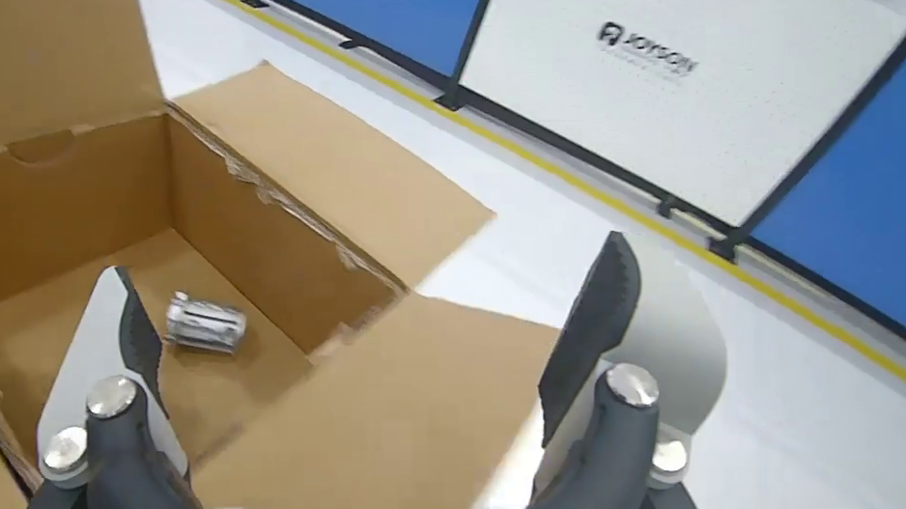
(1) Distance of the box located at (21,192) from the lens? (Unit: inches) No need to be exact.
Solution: approx. 15 inches
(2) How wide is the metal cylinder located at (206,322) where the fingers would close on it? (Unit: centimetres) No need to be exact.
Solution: approx. 4 centimetres
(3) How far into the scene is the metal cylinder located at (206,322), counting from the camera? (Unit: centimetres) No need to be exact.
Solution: approx. 40 centimetres
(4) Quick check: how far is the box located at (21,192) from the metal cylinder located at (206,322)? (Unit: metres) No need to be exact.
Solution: approx. 0.19 metres
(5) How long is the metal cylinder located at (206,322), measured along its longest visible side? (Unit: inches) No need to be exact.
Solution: approx. 3 inches
